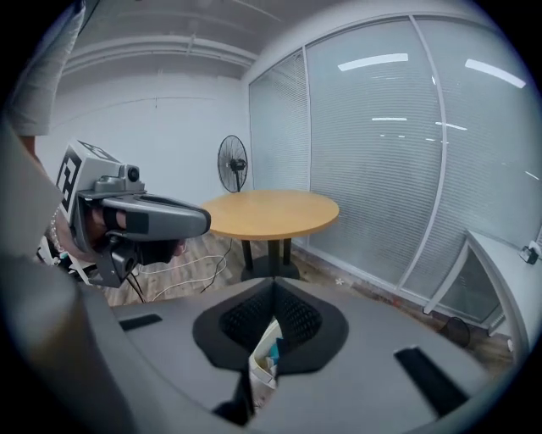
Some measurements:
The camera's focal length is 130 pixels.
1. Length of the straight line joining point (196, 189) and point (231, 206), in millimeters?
Around 1211 mm.
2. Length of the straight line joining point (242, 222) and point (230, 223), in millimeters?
Around 55 mm.
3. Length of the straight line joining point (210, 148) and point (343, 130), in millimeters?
Around 1670 mm.
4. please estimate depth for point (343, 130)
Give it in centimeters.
Around 87.2 cm.
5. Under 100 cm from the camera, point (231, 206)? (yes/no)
Yes.
